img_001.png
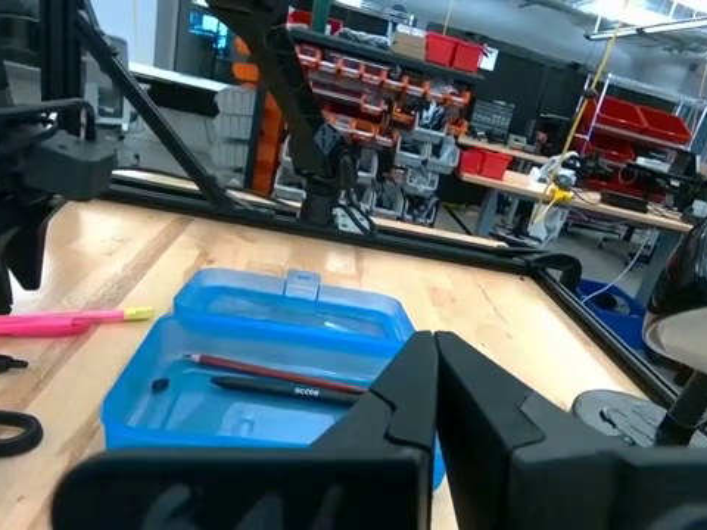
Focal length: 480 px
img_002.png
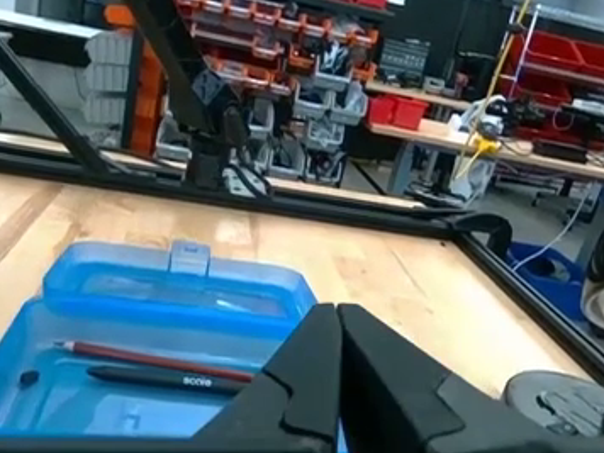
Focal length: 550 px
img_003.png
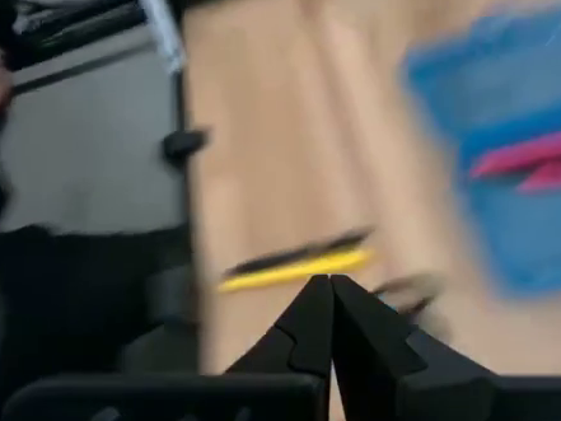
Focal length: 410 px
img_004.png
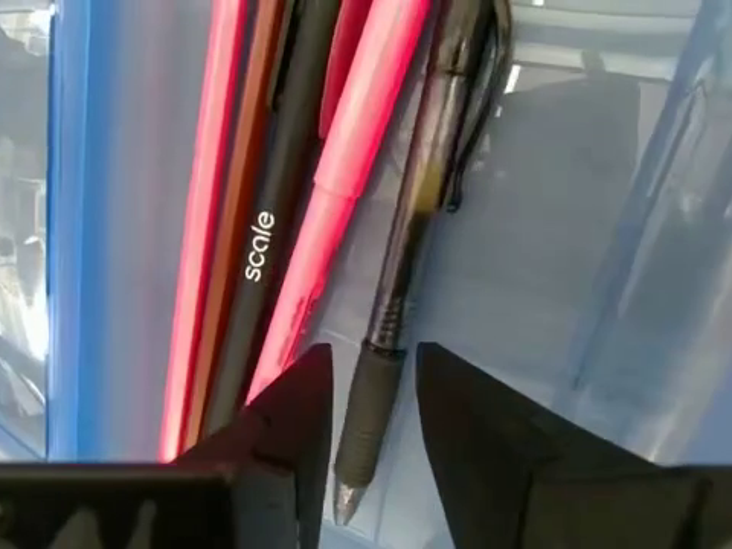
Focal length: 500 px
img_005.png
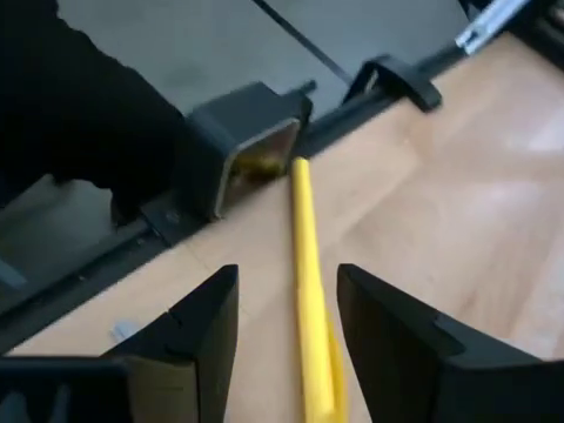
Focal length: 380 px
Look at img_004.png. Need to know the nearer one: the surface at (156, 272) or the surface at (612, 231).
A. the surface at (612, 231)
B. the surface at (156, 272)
A.
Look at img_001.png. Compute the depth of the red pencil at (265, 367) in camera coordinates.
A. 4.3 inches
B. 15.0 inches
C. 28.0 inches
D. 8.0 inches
B.
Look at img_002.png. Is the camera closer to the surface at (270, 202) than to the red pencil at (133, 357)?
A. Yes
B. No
B.
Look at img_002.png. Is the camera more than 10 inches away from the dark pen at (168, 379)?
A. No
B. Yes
B.
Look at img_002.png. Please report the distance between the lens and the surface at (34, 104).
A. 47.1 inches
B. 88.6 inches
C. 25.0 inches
C.
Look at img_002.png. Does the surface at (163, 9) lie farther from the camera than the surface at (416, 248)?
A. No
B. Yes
A.
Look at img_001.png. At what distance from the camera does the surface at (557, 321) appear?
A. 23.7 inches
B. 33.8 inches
A.
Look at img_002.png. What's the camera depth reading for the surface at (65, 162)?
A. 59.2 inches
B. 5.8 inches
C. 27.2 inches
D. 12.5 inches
C.
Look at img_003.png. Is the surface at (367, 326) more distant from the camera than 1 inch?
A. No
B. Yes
B.
